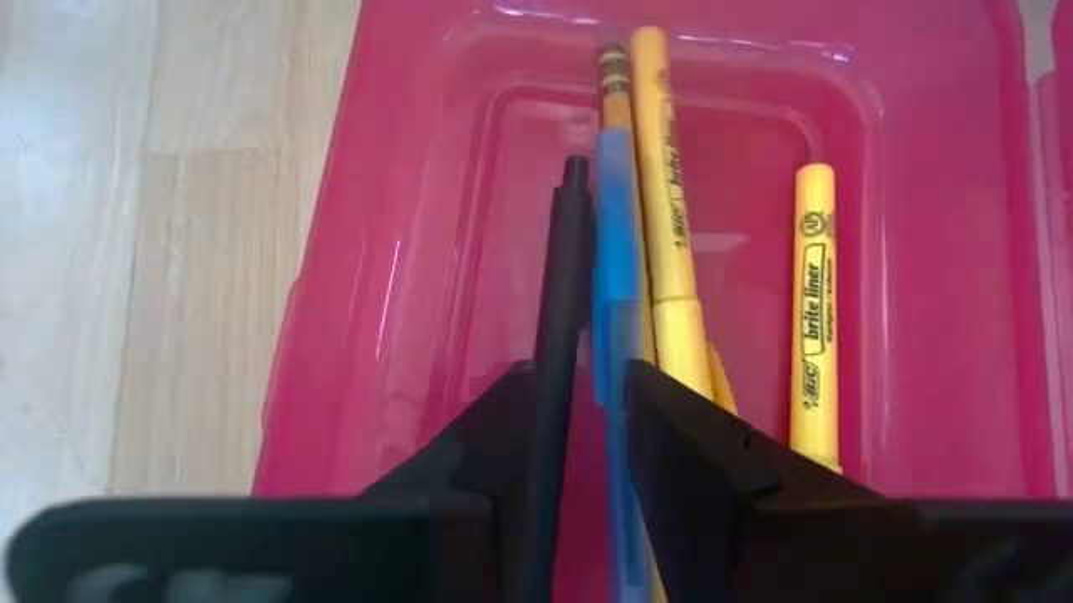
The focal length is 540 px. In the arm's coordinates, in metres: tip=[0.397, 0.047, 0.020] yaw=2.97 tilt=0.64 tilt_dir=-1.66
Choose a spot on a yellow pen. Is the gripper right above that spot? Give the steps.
Yellow pen: pixel (813, 362)
Where the gripper would land: (580, 409)
Error right in the image ~ 0.058 m
Error up in the image ~ 0.010 m
Image right, in the arm's axes = (cos(yaw), sin(yaw)) = (cos(2.97), sin(2.97)) = (-0.985, 0.171)
Image up, in the arm's axes = (-sin(yaw), cos(yaw)) = (-0.171, -0.985)
Move = error right * image right + error up * image up = 0.058 * (-0.985, 0.171) + 0.010 * (-0.171, -0.985) = (-0.059, 0.000) m
Goal = tip + move = (0.397, 0.047) + (-0.059, 0.000) = (0.338, 0.047) m
Distance to move = sqrt((-0.059)**2 + 0.000**2) = 0.059 m
Lined up (within 0.02 m)? 0.059 >= 0.02, so no
